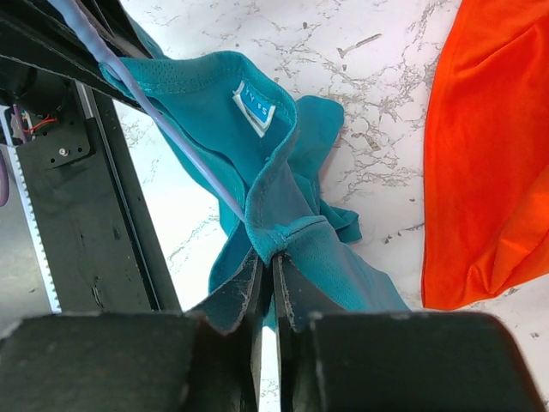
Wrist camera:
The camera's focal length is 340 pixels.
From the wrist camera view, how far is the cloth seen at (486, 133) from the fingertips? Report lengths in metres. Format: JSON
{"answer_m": 0.385}
